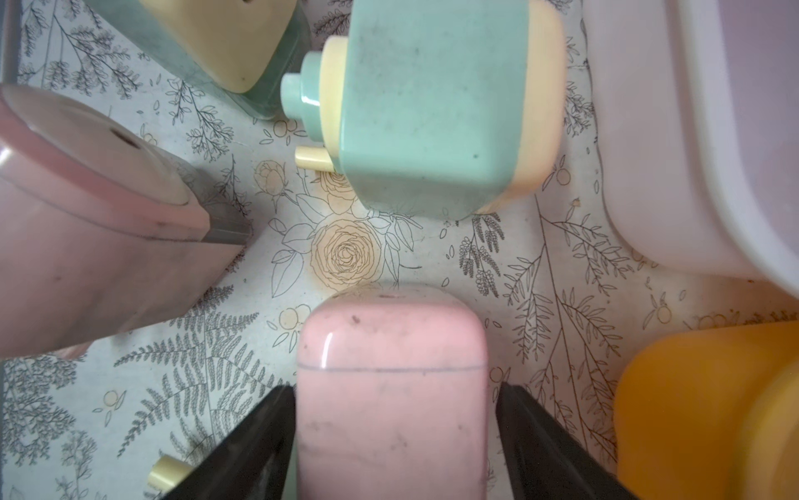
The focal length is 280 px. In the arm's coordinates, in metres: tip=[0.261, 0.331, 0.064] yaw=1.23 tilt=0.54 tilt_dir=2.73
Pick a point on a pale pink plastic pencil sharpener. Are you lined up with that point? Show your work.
Pale pink plastic pencil sharpener: pixel (391, 346)
Spot straight below the gripper: (396, 405)
Offset right in the picture ~ -0.003 m
Offset up in the picture ~ 0.026 m
Picture right, in the arm's axes = (cos(yaw), sin(yaw)) = (cos(1.23), sin(1.23)) = (0.334, 0.942)
Picture up, in the arm's axes = (-sin(yaw), cos(yaw)) = (-0.942, 0.334)
Move = offset right * picture right + offset up * picture up = -0.003 * (0.334, 0.942) + 0.026 * (-0.942, 0.334) = (-0.025, 0.006) m
Goal = tip + move = (0.261, 0.331) + (-0.025, 0.006) = (0.236, 0.337) m
Length of the move = sqrt((-0.025)**2 + 0.006**2) = 0.026 m
Lined up (within 0.02 m)? 0.026 >= 0.02, so no
